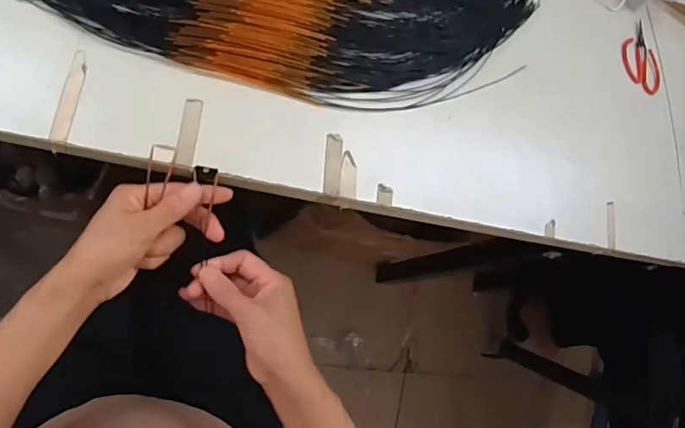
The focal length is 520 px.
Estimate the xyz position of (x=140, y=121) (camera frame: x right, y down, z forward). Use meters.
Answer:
(-0.164, -0.075, 0.400)

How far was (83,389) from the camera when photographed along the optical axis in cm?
52.8

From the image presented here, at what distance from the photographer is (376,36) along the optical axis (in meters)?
0.493

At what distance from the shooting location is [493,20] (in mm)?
558

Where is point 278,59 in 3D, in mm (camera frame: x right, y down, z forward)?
(-53, -135, 440)

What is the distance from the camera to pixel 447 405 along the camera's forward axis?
1.290m

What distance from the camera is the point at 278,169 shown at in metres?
0.428

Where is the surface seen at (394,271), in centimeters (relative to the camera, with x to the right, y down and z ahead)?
(13.1, 14.2, 129.1)

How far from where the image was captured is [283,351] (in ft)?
1.273

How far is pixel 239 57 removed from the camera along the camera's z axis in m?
0.428

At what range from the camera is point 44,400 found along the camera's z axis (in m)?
0.493

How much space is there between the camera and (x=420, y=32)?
515mm
